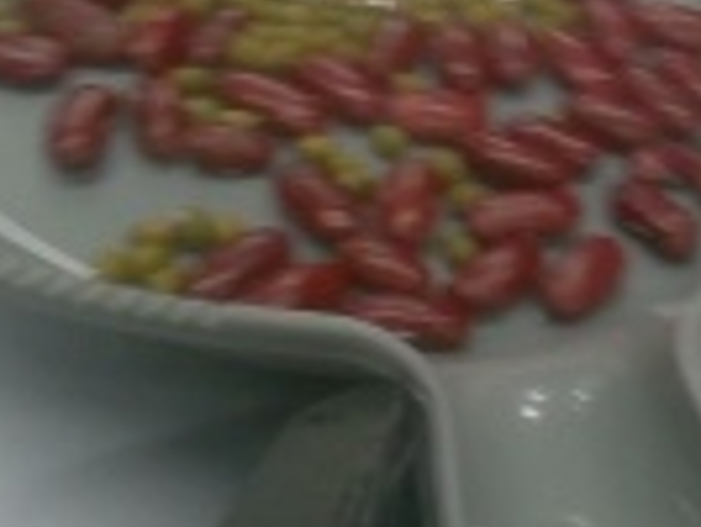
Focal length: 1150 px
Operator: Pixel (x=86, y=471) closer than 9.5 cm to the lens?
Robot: no
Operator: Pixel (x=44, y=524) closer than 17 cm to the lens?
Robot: yes
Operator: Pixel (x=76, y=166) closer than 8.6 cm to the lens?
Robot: no
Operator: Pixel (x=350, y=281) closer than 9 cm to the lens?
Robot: no
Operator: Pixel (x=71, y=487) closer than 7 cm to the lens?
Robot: no
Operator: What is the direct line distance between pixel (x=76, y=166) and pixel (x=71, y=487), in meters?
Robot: 0.056 m
